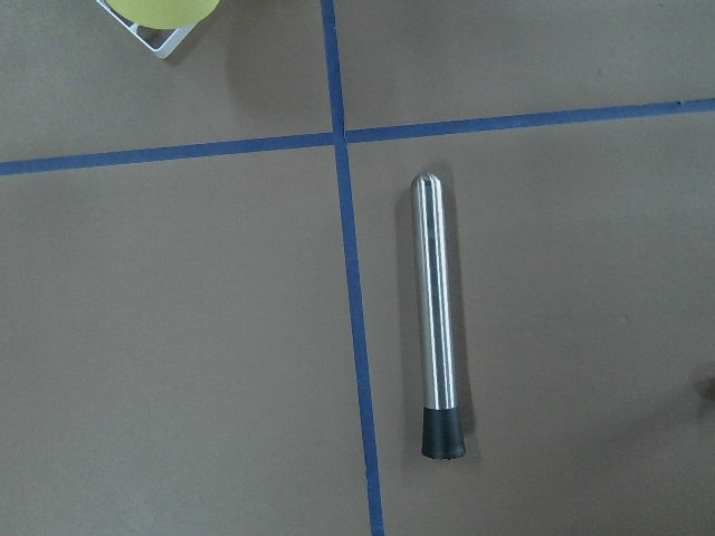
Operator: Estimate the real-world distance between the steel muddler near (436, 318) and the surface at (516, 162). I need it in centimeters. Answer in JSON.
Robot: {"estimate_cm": 13.7}
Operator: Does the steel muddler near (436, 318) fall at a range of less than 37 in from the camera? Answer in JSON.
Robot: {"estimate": true}
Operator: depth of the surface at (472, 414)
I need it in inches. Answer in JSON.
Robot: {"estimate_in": 15.8}
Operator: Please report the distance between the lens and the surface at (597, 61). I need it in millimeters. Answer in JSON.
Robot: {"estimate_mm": 402}
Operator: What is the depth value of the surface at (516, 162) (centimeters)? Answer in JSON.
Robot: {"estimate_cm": 40.1}
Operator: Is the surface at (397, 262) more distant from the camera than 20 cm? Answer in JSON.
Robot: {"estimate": true}
